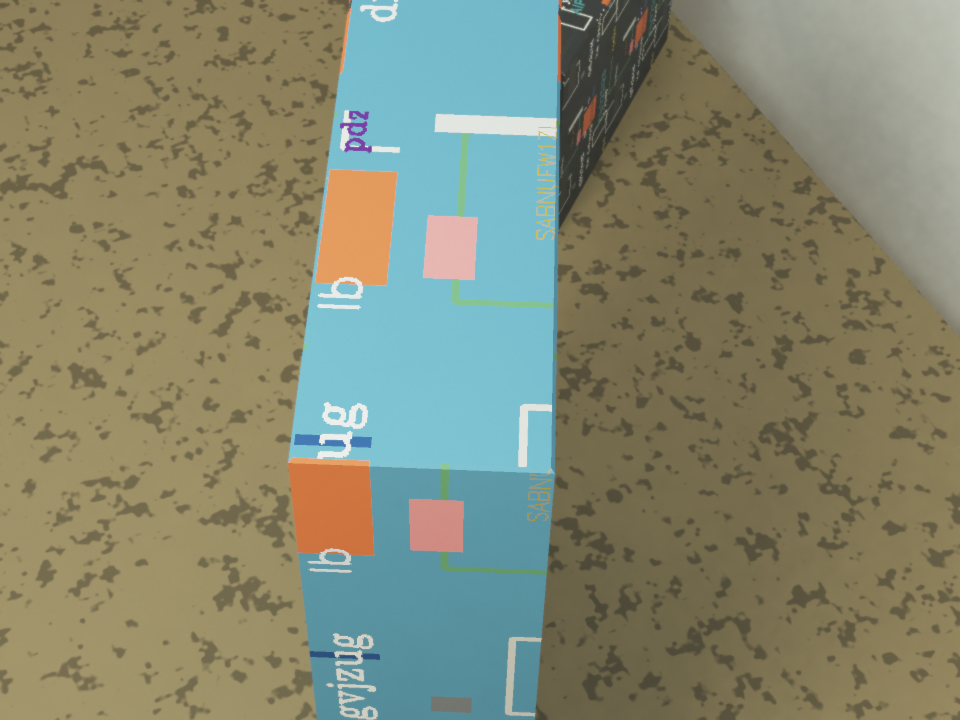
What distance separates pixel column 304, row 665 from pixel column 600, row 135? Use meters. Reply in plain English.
0.305 metres
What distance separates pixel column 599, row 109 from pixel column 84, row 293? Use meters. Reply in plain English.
0.251 metres
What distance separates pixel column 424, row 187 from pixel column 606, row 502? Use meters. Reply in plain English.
0.353 metres
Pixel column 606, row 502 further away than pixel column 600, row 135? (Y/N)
N.
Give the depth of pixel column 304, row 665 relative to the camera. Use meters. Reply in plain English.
Roughly 0.684 metres.
